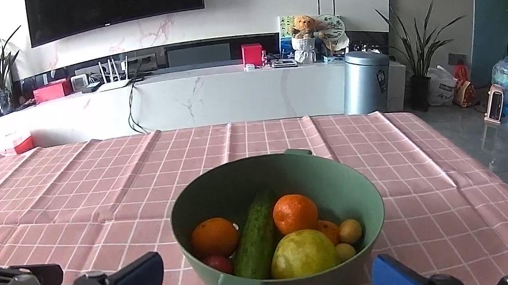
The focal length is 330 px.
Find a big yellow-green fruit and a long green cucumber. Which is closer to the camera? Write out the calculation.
Big yellow-green fruit: at (303, 253), depth ≈ 26.6 cm
Long green cucumber: at (257, 237), depth ≈ 30.3 cm
Depths: 26.6 < 30.3
Answer: big yellow-green fruit
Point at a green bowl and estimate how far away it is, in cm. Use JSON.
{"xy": [342, 194], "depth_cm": 35.3}
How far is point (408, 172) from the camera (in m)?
0.484
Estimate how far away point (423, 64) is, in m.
1.879
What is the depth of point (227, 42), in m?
1.932
